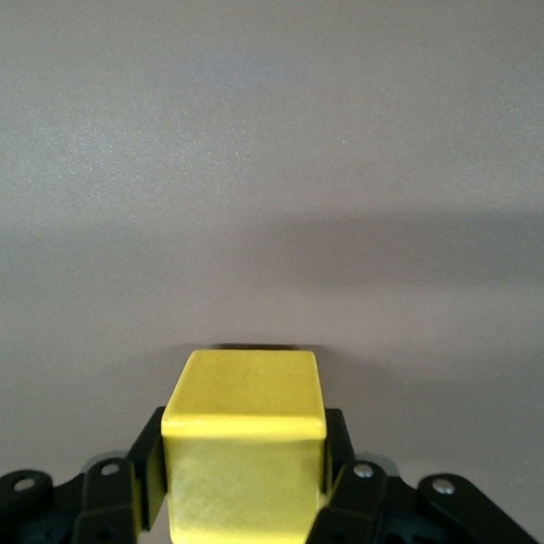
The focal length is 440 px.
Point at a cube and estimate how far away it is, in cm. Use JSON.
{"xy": [245, 442], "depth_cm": 13.0}
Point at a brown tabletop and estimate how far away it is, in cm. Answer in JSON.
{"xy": [278, 169], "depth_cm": 17.4}
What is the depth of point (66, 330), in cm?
19.1
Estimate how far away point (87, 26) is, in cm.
16.8
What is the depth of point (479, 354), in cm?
18.2
